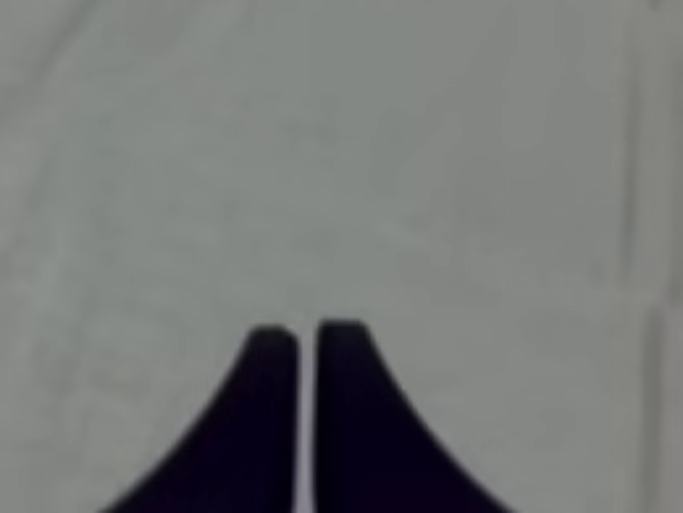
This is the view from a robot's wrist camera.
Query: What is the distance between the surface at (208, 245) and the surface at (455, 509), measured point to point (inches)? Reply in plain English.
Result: A string stretched from the surface at (208, 245) to the surface at (455, 509) would measure 10.1 inches.
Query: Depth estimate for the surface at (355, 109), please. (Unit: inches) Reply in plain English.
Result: The surface at (355, 109) sits 14.7 inches from the camera.
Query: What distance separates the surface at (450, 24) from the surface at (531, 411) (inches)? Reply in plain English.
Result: Between the surface at (450, 24) and the surface at (531, 411), the distance is 7.0 inches.
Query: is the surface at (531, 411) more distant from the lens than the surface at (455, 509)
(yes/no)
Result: Yes
